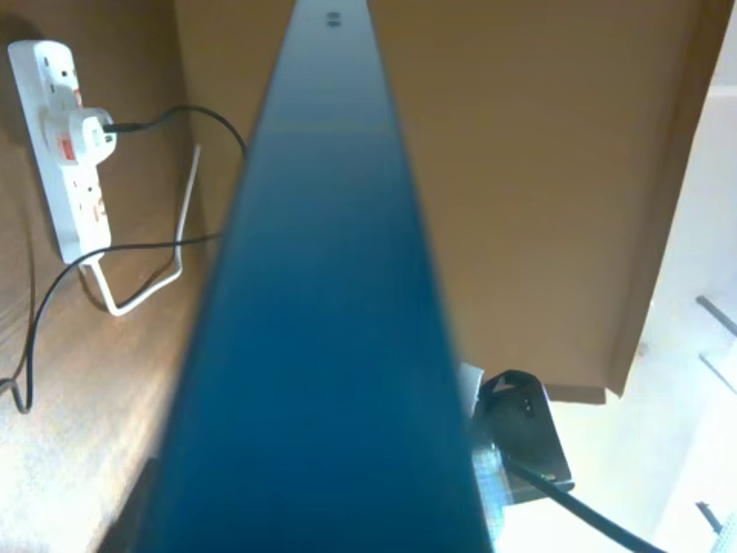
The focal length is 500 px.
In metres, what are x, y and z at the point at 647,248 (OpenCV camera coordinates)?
(0.467, -0.048, 0.868)

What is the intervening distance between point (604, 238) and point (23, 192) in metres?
0.831

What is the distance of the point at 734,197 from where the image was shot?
2.260 metres

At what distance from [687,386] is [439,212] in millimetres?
2556

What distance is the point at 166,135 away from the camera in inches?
28.43

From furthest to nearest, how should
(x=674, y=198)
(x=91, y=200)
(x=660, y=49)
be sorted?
(x=674, y=198)
(x=660, y=49)
(x=91, y=200)

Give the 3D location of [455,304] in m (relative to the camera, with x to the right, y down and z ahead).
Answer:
(0.159, 0.053, 0.938)

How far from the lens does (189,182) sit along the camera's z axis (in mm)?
813

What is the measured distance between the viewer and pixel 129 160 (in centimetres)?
61.1

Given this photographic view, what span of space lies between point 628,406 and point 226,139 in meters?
2.772

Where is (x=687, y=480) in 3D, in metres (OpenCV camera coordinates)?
(1.849, 1.185, 3.006)

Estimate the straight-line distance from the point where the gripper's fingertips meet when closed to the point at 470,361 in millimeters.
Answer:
938

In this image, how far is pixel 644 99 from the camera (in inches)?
30.02

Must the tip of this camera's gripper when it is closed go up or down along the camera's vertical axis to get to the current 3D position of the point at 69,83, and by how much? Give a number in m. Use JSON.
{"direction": "up", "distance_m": 0.214}

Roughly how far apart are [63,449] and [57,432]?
0.022 metres

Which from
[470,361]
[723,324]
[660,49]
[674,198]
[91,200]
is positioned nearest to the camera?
[91,200]

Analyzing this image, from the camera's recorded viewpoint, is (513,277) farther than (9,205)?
Yes

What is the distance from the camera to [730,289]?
8.126 feet

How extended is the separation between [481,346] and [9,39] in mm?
850

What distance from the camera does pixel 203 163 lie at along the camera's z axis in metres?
0.860

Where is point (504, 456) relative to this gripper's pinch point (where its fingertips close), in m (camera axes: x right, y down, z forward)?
(0.081, 0.065, 0.182)

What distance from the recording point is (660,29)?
0.725 meters

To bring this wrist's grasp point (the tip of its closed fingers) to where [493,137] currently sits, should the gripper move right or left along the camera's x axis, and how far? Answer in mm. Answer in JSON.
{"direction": "right", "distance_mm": 202}

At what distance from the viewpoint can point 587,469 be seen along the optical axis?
3043 mm

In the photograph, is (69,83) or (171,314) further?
(171,314)

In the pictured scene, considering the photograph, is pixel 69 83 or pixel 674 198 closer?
pixel 69 83

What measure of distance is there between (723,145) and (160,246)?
233.6 cm
